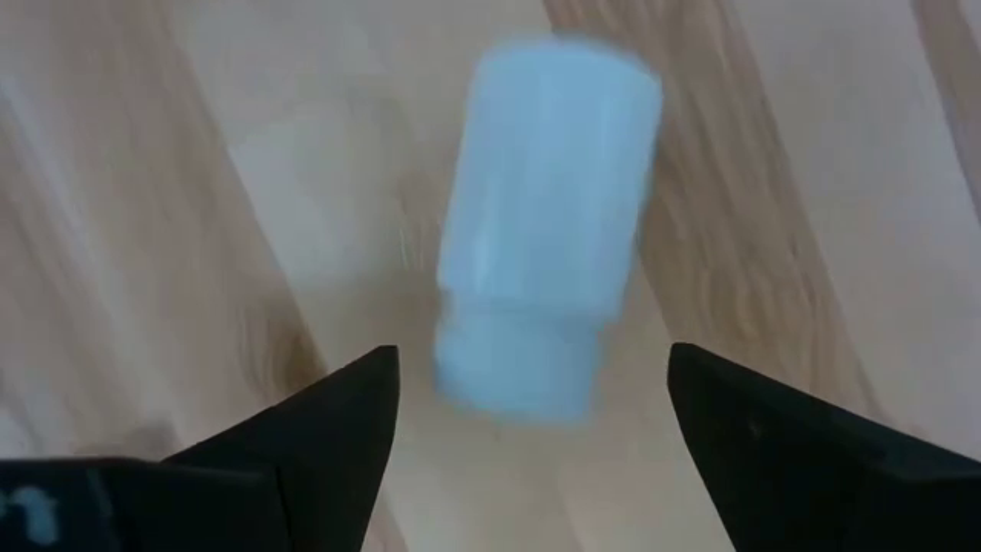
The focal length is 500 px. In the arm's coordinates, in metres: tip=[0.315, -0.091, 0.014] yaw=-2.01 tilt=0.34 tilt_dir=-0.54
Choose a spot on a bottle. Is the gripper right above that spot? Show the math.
Bottle: pixel (563, 106)
Spot straight below the gripper: (540, 367)
Gap right in the image ~ 0.002 m
Gap up in the image ~ 0.051 m
Image right, in the arm's axes = (cos(yaw), sin(yaw)) = (cos(-2.01), sin(-2.01)) = (-0.425, -0.905)
Image up, in the arm's axes = (-sin(yaw), cos(yaw)) = (0.905, -0.425)
Move = gap right * image right + gap up * image up = 0.002 * (-0.425, -0.905) + 0.051 * (0.905, -0.425) = (0.045, -0.023) m
Goal = tip + move = (0.315, -0.091) + (0.045, -0.023) = (0.360, -0.114) m
Distance to move = sqrt(0.045**2 + (-0.023)**2) = 0.051 m
Lined up (within 0.02 m)? 0.051 >= 0.02, so no
